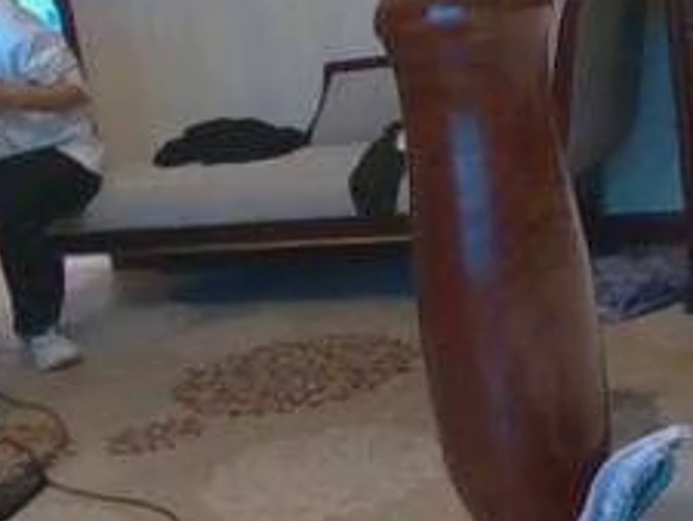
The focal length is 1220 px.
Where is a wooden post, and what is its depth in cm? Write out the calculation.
Pixel: (463, 13)
Opposite edges: (394, 72), (547, 49)
Apparent span = √((547 - 394)² + (72 - 49)²) = 155 px
Actual span ≈ 7.8 cm
Distance = focal length × actual span / apparent span = 1220 × 7.8 / 155 = 61.4 cm
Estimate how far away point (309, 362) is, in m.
2.96
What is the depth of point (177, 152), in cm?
389.4
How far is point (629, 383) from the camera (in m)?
2.54
